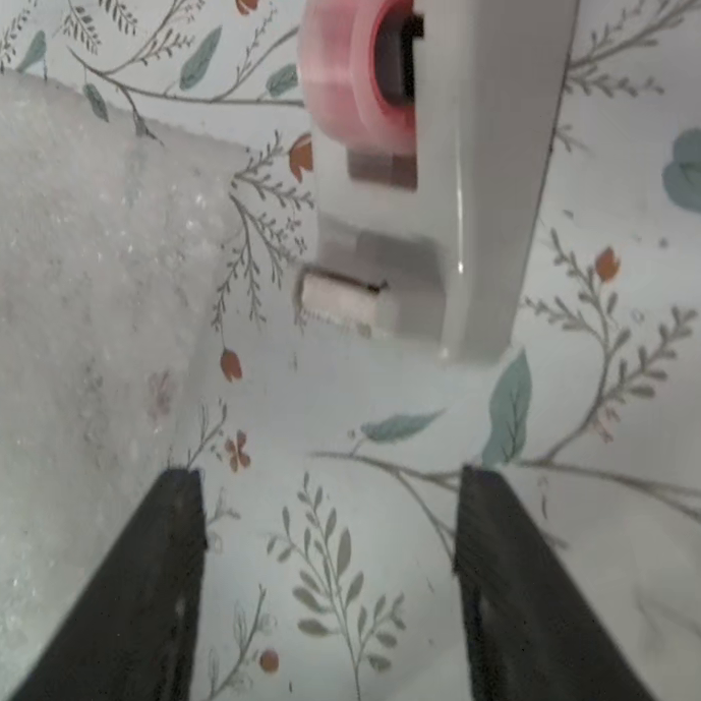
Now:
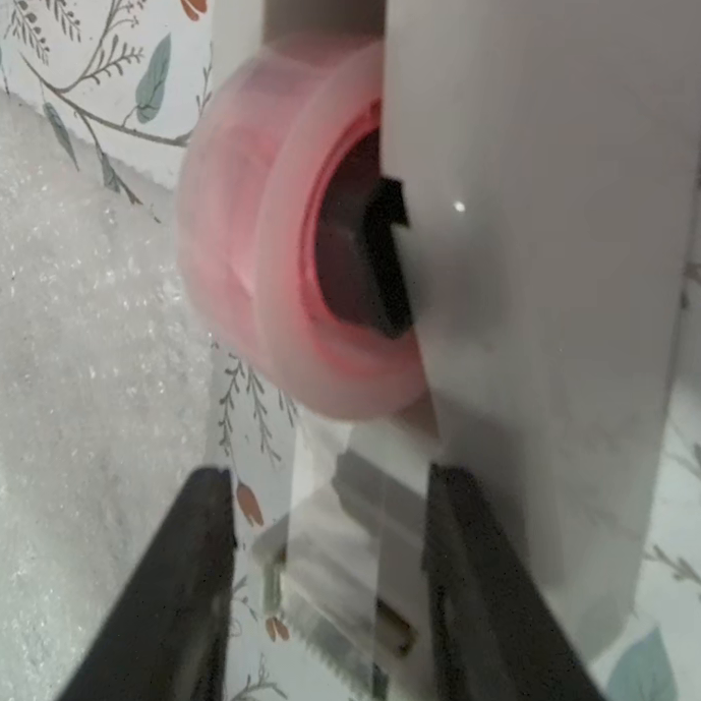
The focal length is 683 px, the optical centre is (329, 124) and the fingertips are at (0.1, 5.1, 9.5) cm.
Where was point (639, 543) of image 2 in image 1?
[516, 299]
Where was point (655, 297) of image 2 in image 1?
[539, 140]
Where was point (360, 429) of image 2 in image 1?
[372, 213]
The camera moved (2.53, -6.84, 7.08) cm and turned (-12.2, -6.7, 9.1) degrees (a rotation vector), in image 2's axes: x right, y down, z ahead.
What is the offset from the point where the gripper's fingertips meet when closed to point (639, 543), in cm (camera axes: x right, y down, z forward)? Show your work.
Same point in image 1: (516, 299)
Lens distortion: small
With the camera's turn undone = (516, 299) rotated by (12.2, 6.7, -9.1) degrees = (613, 116)
Parallax in y = 116 - 543 = -427 px
Pixels from centre = 116 - 124 = -8 px
Depth = (focal length * move down - pixels from centre * move ahead) / parallax = (683 * (-6.84) - (-8) * 7.08) / (-427) = (-4671.72 - (-56.64)) / (-427) = -4615.08 / (-427) = 10.8 cm
Right of the camera ≈ 4.9 cm
Down from the camera ≈ 6.2 cm
Offset = (right, down, depth) - fingertips = (4.9, 6.2, 10.8) - (0.1, 5.1, 9.5) = (4.8, 1.1, 1.3) cm
Between the fingers? maybe
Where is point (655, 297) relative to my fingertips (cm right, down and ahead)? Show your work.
Same point in image 1: (539, 140)
Lens distortion: small
With the camera's turn undone = (539, 140) rotated by (12.2, 6.7, -9.1) degrees = (624, -52)
Parallax in y = -52 - 297 = -349 px
Pixels from centre = -52 - 124 = -176 px
Depth = (focal length * move down - pixels from centre * move ahead) / parallax = (683 * (-6.84) - (-176) * 7.08) / (-349) = (-4671.72 - (-1246.08)) / (-349) = -3425.64 / (-349) = 9.8 cm
Right of the camera ≈ 4.7 cm
Down from the camera ≈ 2.3 cm
Offset = (right, down, depth) - fingertips = (4.7, 2.3, 9.8) - (0.1, 5.1, 9.5) = (4.6, -2.8, 0.3) cm
Between the fingers? no
